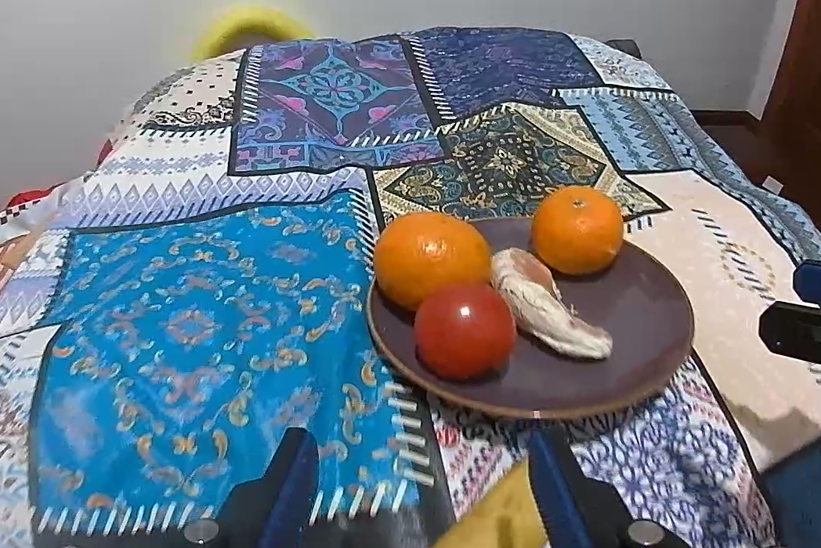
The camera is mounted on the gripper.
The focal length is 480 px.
check: width of the red tomato-like fruit seen at (465,328) < 3 cm? Reply YES or NO.
Answer: NO
What's the range from the camera to the red tomato-like fruit seen at (465,328)? Use a full sentence.
Answer: Measured from the camera, the red tomato-like fruit seen at (465,328) is 22.0 cm away.
How much is the distance from the red tomato-like fruit seen at (465,328) to the plate seen at (635,296)? Use a full sentence.
Answer: The actual distance between the red tomato-like fruit seen at (465,328) and the plate seen at (635,296) is close to 13.7 cm.
